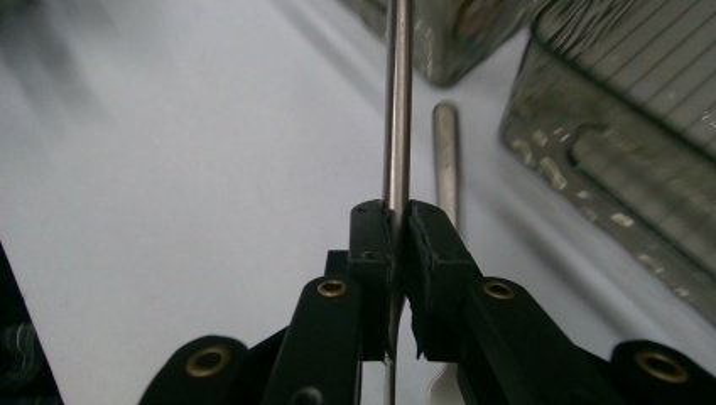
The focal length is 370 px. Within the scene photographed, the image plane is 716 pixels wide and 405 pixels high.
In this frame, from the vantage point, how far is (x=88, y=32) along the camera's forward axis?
0.271 m

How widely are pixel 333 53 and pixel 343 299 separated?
0.187 m

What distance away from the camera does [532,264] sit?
0.165m

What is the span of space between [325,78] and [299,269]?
0.111 meters

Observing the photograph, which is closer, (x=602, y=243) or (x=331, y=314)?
(x=331, y=314)

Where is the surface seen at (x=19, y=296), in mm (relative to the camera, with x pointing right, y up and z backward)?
(-210, -58, -227)

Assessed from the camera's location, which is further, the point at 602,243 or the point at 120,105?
the point at 120,105

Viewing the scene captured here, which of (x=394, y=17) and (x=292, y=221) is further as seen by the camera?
(x=292, y=221)

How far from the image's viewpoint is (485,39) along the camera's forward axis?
182 millimetres

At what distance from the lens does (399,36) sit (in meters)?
0.082

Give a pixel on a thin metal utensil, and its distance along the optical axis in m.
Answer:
(399, 102), 0.083 m

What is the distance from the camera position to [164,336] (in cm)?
19.3

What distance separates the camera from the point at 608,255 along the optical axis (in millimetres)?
160

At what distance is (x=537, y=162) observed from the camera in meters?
0.167

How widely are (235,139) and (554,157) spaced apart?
0.553ft

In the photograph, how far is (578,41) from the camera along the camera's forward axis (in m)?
0.166

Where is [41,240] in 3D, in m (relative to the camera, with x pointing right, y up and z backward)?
(-0.198, -0.024, -0.228)

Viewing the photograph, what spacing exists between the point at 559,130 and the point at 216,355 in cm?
13.6
